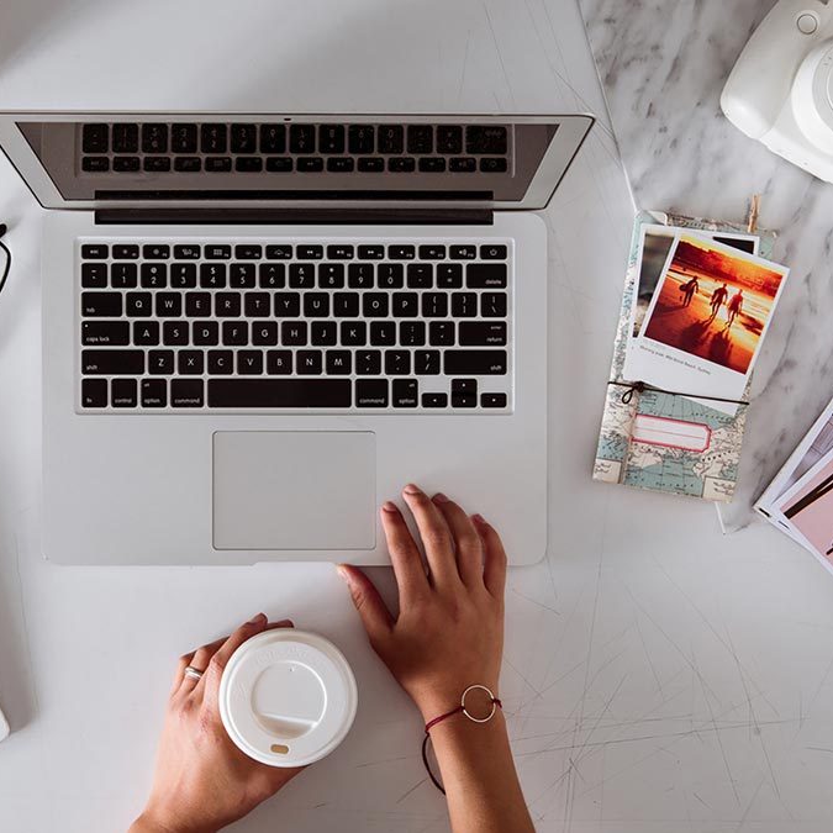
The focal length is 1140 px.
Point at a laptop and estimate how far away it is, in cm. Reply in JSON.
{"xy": [290, 327], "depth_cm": 71.7}
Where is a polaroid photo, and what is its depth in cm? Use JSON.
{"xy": [706, 320], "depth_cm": 73.8}
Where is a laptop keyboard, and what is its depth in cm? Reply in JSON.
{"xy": [293, 326], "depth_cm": 71.7}
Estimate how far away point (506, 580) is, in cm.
74.5
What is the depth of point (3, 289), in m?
0.757
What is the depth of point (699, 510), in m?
0.750
